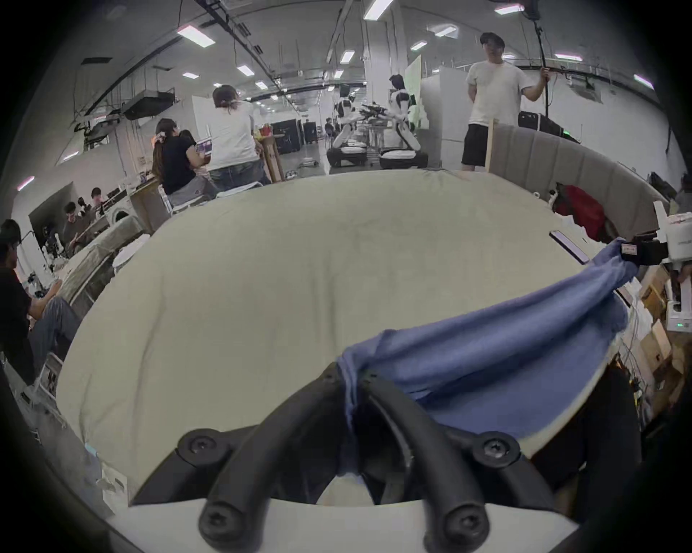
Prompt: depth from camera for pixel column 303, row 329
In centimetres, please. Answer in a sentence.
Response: The depth of pixel column 303, row 329 is 26.2 centimetres.

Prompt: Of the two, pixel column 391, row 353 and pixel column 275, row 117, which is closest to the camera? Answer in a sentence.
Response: Between pixel column 391, row 353 and pixel column 275, row 117, the one that comes first in depth is pixel column 391, row 353.

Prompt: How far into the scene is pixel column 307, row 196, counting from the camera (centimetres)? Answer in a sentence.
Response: In camera coordinates, pixel column 307, row 196 has a depth of 70.0 centimetres.

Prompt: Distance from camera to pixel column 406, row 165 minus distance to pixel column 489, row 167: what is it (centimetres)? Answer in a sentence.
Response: Behind pixel column 489, row 167, at a greater camera distance, sits pixel column 406, row 165, by 155.8 centimetres.

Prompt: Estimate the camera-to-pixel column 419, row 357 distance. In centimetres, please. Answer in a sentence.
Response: Pixel column 419, row 357 is at a depth of 12.6 centimetres.

